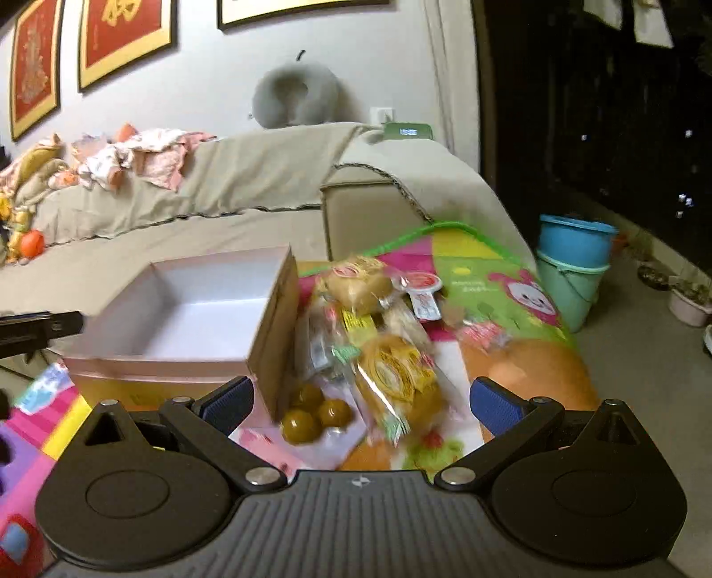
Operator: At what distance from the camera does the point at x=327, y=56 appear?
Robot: That's 0.997 m.
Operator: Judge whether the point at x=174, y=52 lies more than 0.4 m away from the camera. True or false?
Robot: True
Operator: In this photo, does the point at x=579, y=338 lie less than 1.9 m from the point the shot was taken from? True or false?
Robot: True
